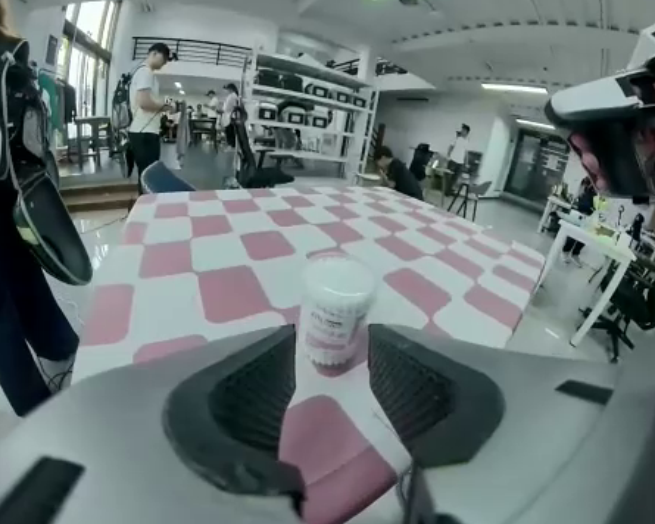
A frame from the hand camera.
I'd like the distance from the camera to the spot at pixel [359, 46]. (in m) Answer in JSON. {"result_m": 2.64}
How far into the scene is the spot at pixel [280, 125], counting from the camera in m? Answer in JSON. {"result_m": 2.47}
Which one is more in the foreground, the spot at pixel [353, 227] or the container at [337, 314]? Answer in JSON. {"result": "container at [337, 314]"}
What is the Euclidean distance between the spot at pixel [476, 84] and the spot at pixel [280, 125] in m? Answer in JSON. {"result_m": 4.75}
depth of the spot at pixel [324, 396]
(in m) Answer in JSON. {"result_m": 0.16}
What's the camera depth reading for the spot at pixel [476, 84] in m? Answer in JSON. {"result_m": 3.46}
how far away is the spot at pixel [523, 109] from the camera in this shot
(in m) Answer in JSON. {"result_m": 3.76}
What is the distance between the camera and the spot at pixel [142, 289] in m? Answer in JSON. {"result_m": 0.21}
